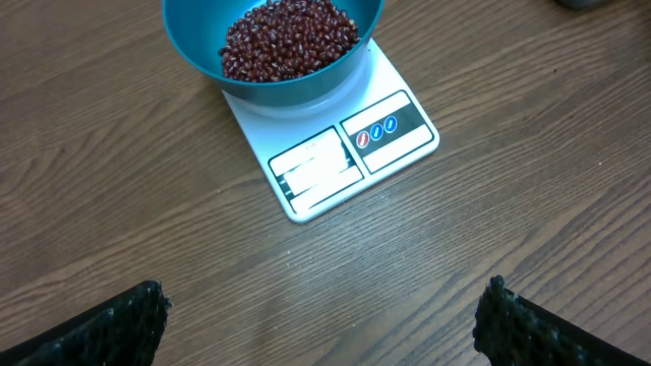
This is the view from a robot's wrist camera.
**Test item: indicate whether the blue bowl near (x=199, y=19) is located left or right of the gripper.**
Left!

**Tell me the distance from the viewpoint to the small white rectangular scale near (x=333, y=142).**
It's roughly 293 mm from the lens.

**To aim at the blue bowl, must I shift up or down in what my camera sees?**
Go up.

**The small white rectangular scale, left or right of the fingertips, and how much?**
Just about 6 mm to the right.

**Give the along-axis distance from the fingertip plane to the blue bowl.**
243 mm or so.

